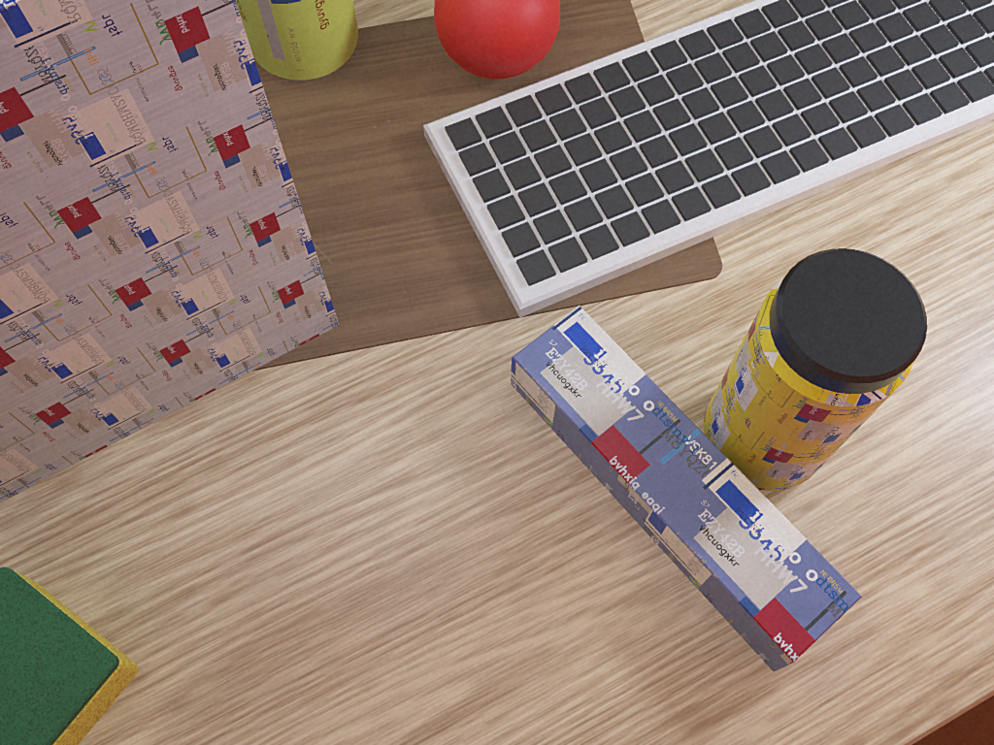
What distance is the box at column 681, row 490 from the camera at in inches?
=> 19.0 inches
Work out how far the jar at column 815, row 365 is from the camera's viewpoint. In inches, please.
=> 15.4 inches
Calculate the distance from the keyboard at column 708, row 132 to pixel column 248, row 372. In inches, please.
=> 11.4 inches
Tell me how far into the scene the keyboard at column 708, row 132 sits, measured from the camera. In inches, please.
=> 22.9 inches
Depth to pixel column 183, row 329, please. In inches, please.
=> 18.6 inches
Check if pixel column 740, row 312 is closer to camera than pixel column 94, row 203.
=> No
I need to know: is pixel column 873, row 384 over 7.3 inches from the camera?
=> Yes
